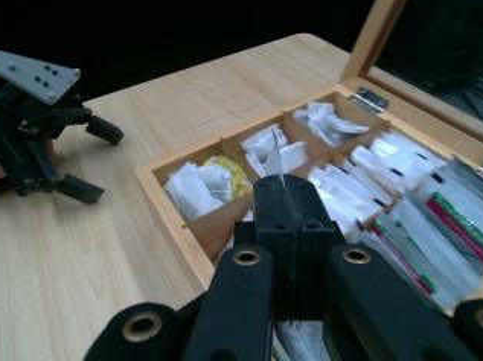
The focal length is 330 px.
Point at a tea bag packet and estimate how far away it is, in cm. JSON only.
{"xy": [418, 227], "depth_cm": 21.0}
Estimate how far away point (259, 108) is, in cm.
45.5
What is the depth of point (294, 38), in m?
0.610
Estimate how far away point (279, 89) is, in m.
0.488
